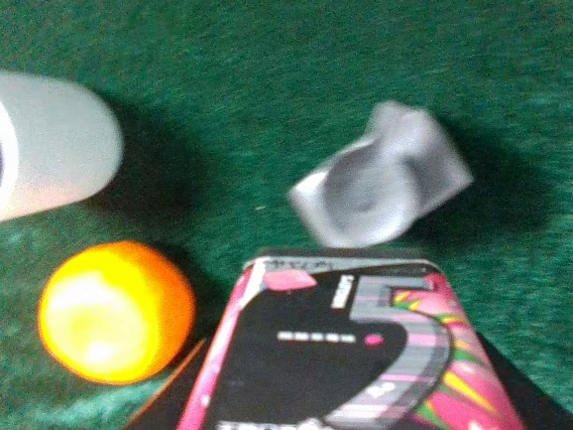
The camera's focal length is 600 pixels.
What width must the gripper clear to close on the orange (mm)? Digits only. Answer: 77
What's nearer the camera in this picture, the grey bottle or the orange? Answer: grey bottle
